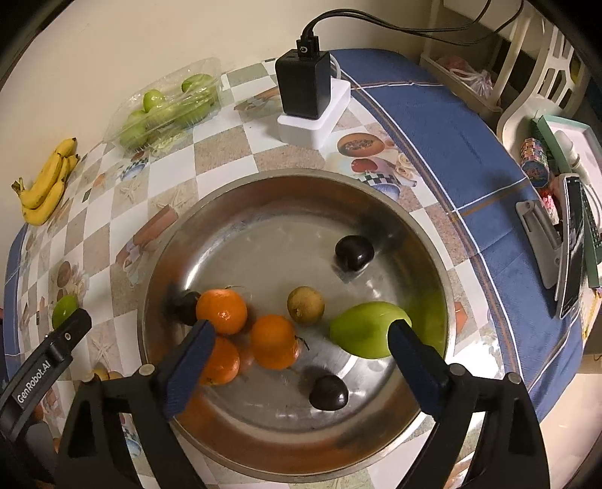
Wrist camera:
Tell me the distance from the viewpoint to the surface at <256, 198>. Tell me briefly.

It's 7.1 in away.

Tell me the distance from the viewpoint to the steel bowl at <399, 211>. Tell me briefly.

It's 6.0 in away.

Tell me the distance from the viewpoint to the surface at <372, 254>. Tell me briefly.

It's 6.4 in away.

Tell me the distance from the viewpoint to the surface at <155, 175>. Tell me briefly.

It's 8.9 in away.

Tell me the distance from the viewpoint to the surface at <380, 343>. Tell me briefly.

It's 5.0 in away.

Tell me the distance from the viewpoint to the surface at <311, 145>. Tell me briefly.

It's 8.4 in away.

